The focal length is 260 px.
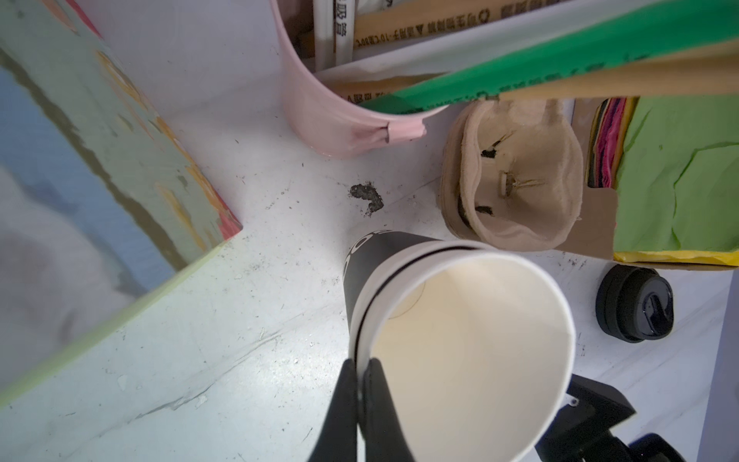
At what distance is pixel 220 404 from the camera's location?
0.211 metres

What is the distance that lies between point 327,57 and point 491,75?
102mm

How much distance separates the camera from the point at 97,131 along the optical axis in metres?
0.089

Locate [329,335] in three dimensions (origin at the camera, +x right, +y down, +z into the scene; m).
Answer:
(-0.029, 0.089, 0.230)

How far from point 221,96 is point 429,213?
0.190m

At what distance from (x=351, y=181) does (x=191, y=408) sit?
0.213 m

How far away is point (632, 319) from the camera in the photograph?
29.3 cm

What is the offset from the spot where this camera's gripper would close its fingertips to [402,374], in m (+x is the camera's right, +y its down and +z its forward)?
(0.022, 0.025, 0.049)

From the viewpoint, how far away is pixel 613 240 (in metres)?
0.242

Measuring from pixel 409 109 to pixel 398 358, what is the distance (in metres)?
0.128

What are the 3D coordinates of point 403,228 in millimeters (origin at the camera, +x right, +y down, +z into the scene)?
(37, 1, 238)

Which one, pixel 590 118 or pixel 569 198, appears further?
pixel 590 118

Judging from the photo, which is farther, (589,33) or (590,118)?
(590,118)

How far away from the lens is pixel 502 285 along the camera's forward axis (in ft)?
0.410

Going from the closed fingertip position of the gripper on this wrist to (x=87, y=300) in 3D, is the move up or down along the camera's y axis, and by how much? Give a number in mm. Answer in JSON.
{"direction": "up", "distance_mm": 37}

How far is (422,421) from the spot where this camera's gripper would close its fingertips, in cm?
5.1

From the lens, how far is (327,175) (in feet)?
0.707

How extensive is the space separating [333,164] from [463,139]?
0.101m

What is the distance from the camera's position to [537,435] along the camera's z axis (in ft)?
0.338

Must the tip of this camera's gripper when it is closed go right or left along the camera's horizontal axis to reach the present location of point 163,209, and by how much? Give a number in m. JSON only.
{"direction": "left", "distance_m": 0.078}

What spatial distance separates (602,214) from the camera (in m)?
0.242

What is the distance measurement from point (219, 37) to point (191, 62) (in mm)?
26

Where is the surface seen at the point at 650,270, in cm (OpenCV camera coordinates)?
(33.8, 4.8, 30.5)

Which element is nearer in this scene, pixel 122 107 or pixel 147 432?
pixel 122 107

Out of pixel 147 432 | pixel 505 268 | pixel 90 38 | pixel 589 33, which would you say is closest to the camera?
pixel 589 33

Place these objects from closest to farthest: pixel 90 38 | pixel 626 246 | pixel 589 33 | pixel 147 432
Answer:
pixel 589 33 → pixel 90 38 → pixel 147 432 → pixel 626 246

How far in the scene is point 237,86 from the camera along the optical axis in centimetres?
19.2
